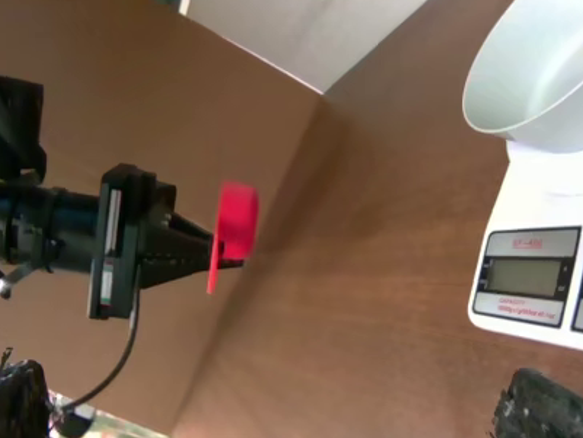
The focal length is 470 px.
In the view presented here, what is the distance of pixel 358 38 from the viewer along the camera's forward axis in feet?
2.931

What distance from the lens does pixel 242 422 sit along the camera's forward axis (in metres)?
0.612

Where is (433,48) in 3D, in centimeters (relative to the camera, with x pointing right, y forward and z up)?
(18.6, 61.8, 22.3)

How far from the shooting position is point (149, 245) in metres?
0.312

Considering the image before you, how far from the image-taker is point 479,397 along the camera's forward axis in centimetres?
29.0

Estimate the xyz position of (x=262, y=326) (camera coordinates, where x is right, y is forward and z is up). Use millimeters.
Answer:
(-44, 710, -161)

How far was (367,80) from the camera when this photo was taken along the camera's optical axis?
0.823 m

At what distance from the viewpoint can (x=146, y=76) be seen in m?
0.995

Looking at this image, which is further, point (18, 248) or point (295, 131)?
point (295, 131)

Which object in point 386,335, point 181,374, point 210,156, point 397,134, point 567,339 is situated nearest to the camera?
point 567,339

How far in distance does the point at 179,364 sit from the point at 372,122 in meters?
0.611

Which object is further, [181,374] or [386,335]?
[181,374]

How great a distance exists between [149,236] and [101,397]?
72.0 cm

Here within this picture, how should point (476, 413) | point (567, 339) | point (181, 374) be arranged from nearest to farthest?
point (567, 339) < point (476, 413) < point (181, 374)

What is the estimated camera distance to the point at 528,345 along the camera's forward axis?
27.5 centimetres

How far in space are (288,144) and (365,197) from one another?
0.519 metres

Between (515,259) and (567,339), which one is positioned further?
(515,259)

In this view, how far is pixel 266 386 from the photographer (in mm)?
594

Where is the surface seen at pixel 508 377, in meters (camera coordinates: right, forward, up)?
(0.126, 0.277, -0.092)

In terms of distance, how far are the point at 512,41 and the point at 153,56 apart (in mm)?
867

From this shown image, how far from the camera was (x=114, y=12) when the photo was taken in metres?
0.995

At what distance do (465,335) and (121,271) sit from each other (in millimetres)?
237

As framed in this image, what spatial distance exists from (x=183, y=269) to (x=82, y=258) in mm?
68
